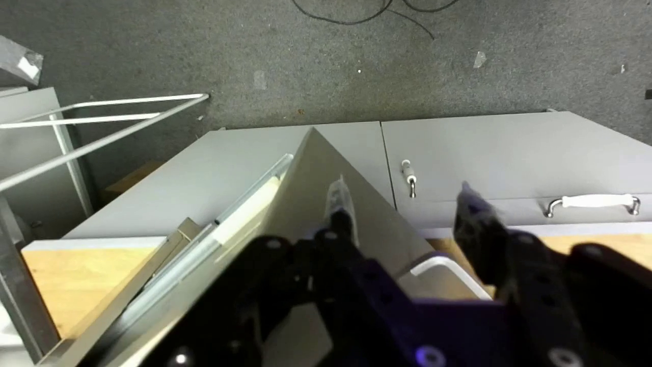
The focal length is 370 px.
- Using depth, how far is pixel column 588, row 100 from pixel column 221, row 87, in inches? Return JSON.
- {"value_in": 51.5}
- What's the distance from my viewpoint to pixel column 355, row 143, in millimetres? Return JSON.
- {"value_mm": 1063}
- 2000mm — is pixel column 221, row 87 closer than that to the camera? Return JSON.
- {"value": true}
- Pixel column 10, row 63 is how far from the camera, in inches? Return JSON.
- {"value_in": 53.9}
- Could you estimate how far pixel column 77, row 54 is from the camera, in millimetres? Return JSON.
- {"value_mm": 1380}
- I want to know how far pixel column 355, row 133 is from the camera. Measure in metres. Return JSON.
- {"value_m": 1.167}
